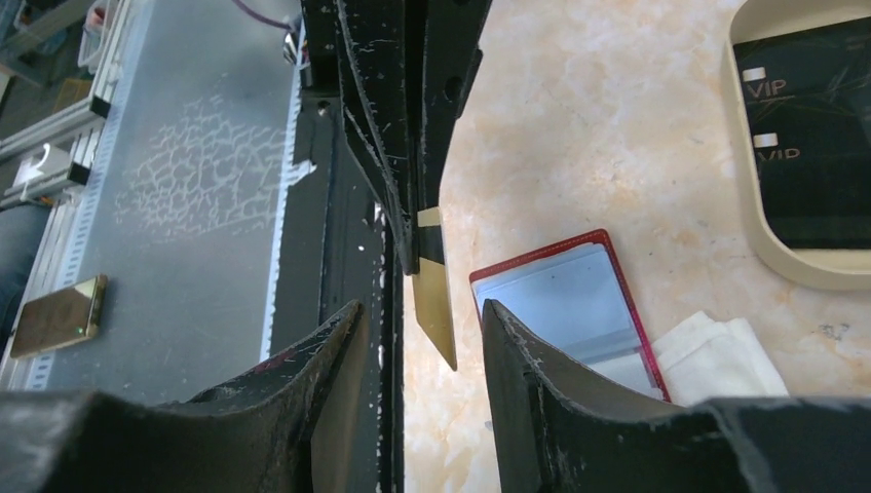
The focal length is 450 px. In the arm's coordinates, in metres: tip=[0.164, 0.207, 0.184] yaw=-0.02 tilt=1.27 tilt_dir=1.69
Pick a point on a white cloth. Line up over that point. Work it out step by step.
White cloth: at (715, 364)
Spot straight below the gripper: (532, 366)
Gap right in the picture ≈ 0.107 m
Gap up in the picture ≈ -0.004 m
Picture right, in the arm's axes = (cos(yaw), sin(yaw)) = (cos(-0.02), sin(-0.02)) = (1.000, -0.020)
Picture up, in the arm's axes = (-sin(yaw), cos(yaw)) = (0.020, 1.000)
Move = gap right * picture right + gap up * picture up = 0.107 * (1.000, -0.020) + (-0.004) * (0.020, 1.000) = (0.107, -0.006) m
Goal = tip + move = (0.164, 0.207) + (0.107, -0.006) = (0.271, 0.201) m
Distance to move = sqrt(0.107^2 + (-0.006)^2) = 0.107 m
Lined up already (within 0.02 m)? 0.107 >= 0.02, so no
